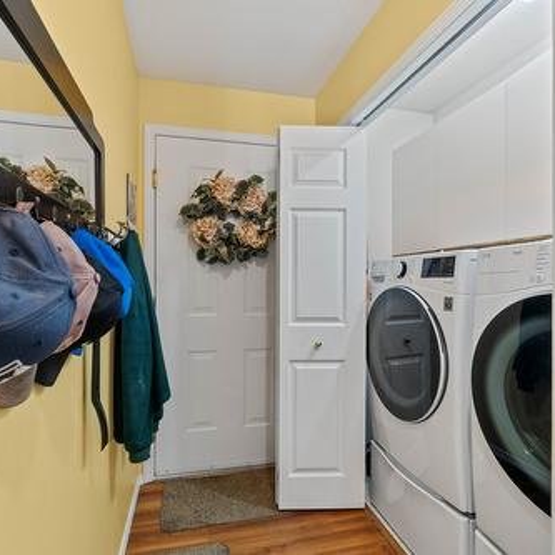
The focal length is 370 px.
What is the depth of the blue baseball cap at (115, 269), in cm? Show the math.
Edge pixels: (77, 228), (128, 313)
True span ≈ 21.6 cm
Apparent span = √((128 - 77)² + (313 - 228)²) = 99 px
Distance = focal length × true span / apparent span = 370 × 21.6 / 99 = 80.7 cm
